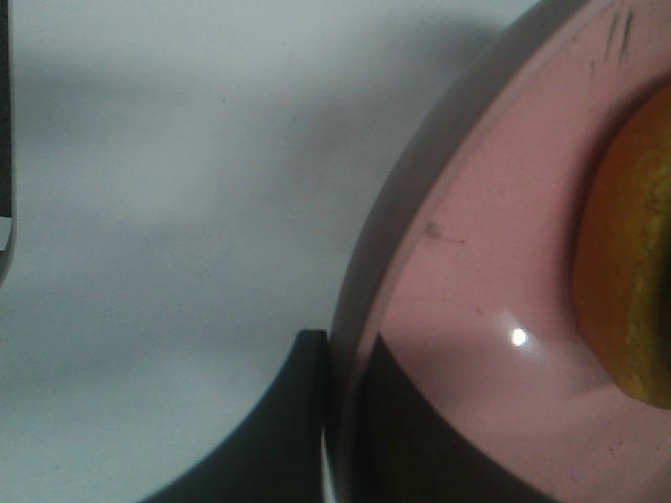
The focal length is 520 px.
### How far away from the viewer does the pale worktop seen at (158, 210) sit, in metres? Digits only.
0.192

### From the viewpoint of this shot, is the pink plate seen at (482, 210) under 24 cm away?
yes

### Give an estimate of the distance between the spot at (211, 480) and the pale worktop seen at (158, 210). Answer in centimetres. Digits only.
14.3

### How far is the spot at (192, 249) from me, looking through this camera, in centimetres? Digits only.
19.8

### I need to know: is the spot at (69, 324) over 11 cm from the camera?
yes

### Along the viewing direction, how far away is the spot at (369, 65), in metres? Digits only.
0.200

